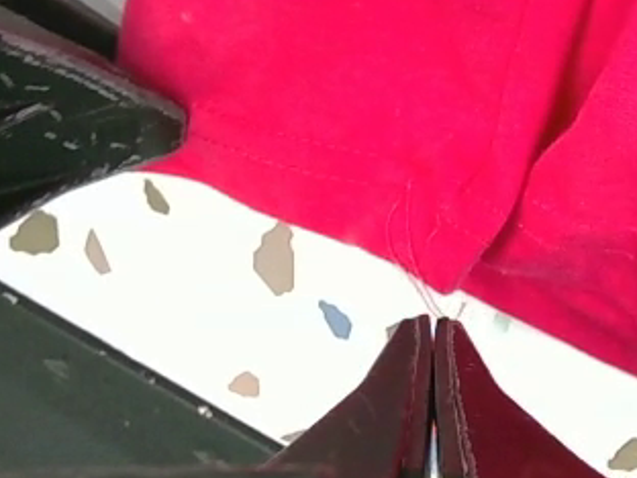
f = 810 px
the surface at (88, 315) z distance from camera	0.241 m.
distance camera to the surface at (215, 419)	0.235 m.
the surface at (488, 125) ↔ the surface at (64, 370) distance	0.153 m.
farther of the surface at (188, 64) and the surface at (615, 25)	The surface at (188, 64).
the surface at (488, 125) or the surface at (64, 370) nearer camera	The surface at (488, 125).
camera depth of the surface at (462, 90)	0.162 m.
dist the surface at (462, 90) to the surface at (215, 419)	0.124 m.
